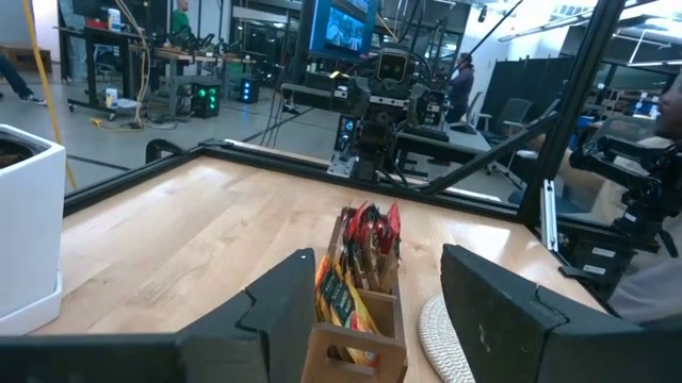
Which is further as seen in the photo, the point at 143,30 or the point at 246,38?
the point at 246,38

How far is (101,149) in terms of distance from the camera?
126.05 inches

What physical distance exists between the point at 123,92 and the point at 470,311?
5.35 meters

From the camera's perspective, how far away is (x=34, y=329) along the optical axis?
0.907 ft

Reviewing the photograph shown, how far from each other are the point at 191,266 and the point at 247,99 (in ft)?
16.37

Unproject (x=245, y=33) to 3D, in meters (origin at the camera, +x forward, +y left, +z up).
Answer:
(4.647, 1.328, 2.186)

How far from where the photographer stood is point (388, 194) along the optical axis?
2.443ft

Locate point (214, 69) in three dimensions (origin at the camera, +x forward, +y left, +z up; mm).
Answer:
(4849, 1821, 1769)

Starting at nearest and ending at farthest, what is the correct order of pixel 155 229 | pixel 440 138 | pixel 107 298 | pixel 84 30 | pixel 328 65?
pixel 107 298 < pixel 155 229 < pixel 440 138 < pixel 328 65 < pixel 84 30

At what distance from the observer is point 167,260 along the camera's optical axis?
392 mm

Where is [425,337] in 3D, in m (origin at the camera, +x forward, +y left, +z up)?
(0.336, -0.080, -0.140)

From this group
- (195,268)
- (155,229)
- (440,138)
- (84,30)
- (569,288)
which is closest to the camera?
(195,268)

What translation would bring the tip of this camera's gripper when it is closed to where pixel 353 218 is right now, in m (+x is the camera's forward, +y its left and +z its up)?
(0.300, -0.001, -0.009)

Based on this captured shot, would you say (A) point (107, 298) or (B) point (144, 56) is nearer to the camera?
(A) point (107, 298)

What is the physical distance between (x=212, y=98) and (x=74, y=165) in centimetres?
225.8

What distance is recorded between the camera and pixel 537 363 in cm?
6.1

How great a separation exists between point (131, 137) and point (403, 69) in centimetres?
394.1

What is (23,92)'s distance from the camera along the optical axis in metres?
3.93

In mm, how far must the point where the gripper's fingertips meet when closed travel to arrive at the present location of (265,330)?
55

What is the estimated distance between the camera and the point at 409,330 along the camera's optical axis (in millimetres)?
353

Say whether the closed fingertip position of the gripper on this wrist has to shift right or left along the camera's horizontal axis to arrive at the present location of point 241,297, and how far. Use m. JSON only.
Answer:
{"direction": "left", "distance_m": 0.031}

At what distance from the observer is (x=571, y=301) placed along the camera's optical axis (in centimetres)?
6.8

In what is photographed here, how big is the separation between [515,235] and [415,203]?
0.20 metres

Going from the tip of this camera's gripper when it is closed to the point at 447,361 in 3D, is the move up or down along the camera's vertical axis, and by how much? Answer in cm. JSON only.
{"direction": "down", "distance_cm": 13.3}

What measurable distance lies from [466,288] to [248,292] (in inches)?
2.10

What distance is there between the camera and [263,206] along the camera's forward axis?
576mm

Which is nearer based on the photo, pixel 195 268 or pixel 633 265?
pixel 195 268
